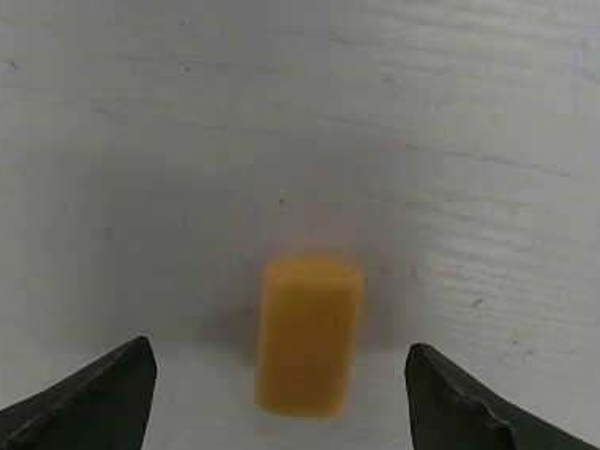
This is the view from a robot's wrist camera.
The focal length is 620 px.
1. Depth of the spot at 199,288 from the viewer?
159 mm.
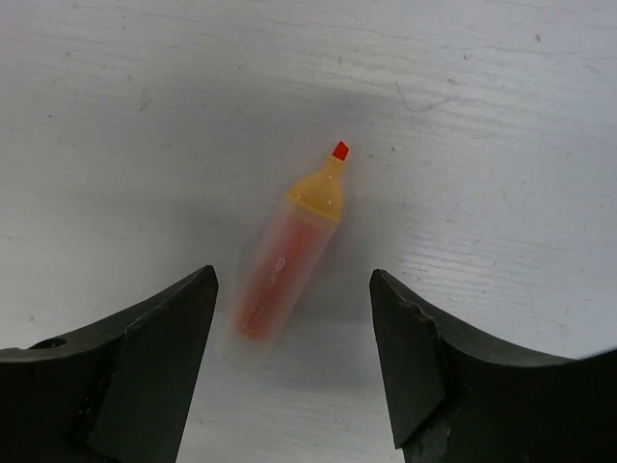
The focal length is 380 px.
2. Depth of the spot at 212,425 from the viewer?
187 mm.
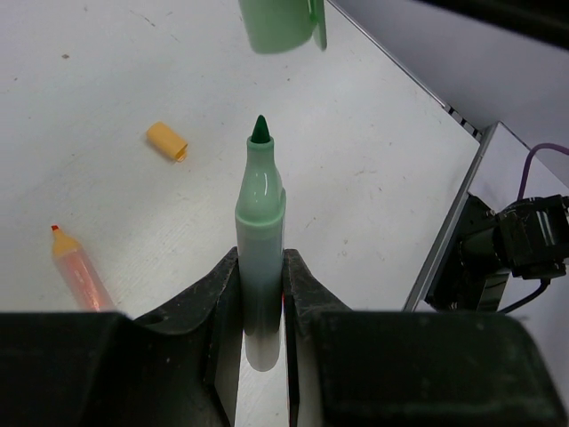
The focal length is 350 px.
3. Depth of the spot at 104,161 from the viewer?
353 mm.
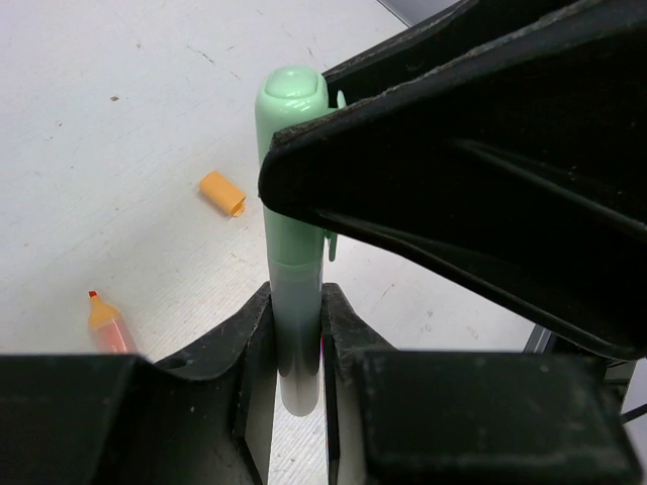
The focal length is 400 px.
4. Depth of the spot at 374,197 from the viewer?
72 mm.
